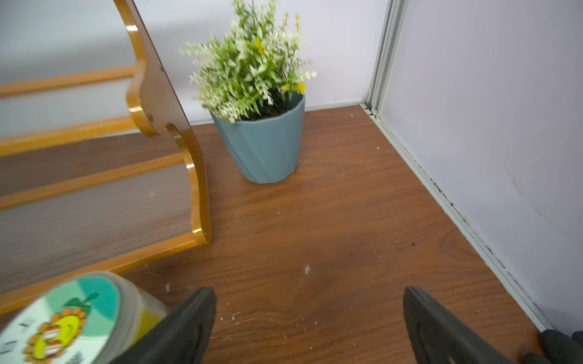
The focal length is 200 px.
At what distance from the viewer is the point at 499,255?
297 mm

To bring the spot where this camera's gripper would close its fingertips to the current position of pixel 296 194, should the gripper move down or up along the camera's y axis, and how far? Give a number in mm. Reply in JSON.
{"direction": "up", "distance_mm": 34}

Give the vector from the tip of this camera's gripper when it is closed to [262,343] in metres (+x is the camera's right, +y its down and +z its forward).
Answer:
(-0.041, 0.106, 0.118)

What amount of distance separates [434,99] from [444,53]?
0.066 meters

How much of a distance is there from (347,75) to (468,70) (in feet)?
0.846

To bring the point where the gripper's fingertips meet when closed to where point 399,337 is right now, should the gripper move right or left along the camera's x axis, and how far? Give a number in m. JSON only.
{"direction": "right", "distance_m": 0.102}

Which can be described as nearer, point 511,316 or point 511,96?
point 511,316

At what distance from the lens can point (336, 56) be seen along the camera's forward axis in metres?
0.470

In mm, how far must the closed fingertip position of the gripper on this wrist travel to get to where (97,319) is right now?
168

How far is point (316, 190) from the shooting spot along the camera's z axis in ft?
1.162

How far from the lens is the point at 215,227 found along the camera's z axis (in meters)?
0.305

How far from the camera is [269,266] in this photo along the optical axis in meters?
0.268

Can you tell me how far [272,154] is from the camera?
29.7 cm

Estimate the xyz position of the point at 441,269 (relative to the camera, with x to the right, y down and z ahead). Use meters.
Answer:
(0.180, 0.103, 0.262)

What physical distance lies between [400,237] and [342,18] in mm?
418

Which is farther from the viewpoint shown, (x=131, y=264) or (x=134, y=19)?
(x=131, y=264)

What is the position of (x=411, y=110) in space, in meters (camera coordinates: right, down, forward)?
(0.228, -0.141, 0.422)

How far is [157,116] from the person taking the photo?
8.27 inches

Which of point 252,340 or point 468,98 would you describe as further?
point 468,98

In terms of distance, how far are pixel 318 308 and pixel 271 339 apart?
0.058 metres

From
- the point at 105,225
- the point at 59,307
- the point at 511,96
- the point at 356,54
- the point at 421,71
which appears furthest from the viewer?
the point at 356,54

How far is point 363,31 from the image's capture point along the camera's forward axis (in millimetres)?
449

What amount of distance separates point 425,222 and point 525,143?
0.147 meters

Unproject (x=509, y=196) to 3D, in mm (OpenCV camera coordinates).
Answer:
(282, 16, 275)

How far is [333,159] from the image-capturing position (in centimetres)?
41.2

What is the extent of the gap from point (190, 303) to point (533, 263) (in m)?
0.386

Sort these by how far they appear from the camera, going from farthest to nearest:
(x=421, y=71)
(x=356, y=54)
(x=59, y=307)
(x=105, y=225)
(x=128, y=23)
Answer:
(x=356, y=54) → (x=421, y=71) → (x=105, y=225) → (x=128, y=23) → (x=59, y=307)
